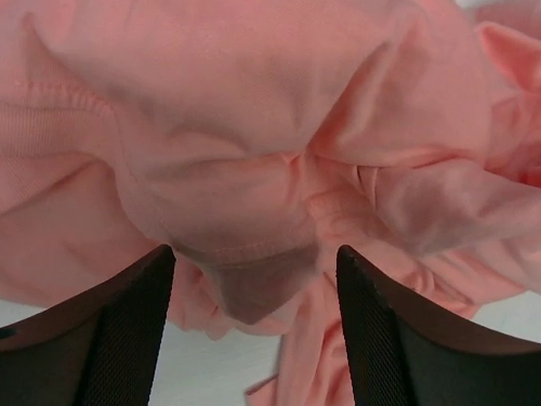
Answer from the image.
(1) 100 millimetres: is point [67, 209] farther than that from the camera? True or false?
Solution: true
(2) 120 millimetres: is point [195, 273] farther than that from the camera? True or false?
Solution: true
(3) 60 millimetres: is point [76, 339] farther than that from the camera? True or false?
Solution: true
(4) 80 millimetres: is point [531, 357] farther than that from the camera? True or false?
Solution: false
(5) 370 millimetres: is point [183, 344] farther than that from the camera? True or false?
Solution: false
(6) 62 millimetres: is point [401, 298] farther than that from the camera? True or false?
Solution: true
